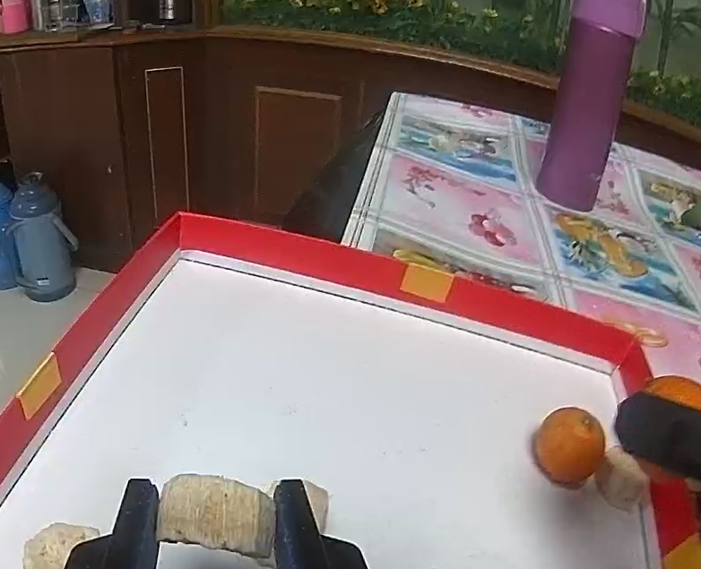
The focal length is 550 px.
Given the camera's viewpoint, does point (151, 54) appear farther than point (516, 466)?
Yes

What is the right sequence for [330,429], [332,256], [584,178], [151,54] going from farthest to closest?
[151,54], [584,178], [332,256], [330,429]

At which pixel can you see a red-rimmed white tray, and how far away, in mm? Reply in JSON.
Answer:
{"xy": [88, 363], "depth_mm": 206}

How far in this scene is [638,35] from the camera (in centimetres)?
40.6

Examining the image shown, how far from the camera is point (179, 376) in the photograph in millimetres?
221

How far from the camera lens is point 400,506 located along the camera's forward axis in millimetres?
190

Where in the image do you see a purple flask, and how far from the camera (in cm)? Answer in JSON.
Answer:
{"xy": [590, 96], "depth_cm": 44.5}

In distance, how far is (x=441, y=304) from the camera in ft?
0.942

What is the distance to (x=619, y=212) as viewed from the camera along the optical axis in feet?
1.711

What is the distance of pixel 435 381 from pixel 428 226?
170 mm

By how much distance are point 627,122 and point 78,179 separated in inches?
59.18

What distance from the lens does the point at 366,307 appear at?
28.8 cm

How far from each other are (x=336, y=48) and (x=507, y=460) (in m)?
1.265

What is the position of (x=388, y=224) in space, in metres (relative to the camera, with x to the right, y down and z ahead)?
(0.027, -0.041, 0.382)

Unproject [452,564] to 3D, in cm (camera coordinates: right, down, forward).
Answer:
(4.0, 9.5, 17.4)

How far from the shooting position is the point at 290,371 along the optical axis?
237mm

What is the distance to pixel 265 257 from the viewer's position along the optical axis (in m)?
0.289

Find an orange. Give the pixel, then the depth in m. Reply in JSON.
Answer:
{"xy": [568, 445], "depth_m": 0.207}

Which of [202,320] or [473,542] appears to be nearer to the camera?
[473,542]

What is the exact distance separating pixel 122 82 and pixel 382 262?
1.263 meters
